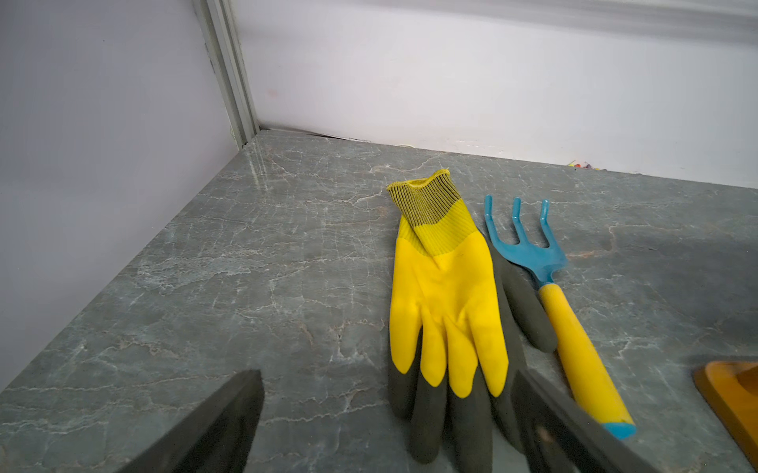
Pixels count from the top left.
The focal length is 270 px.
Is the robot's tool lined up with the yellow-and-black glove @ [448, 319], allowing 5 cm of error?
Answer:
no
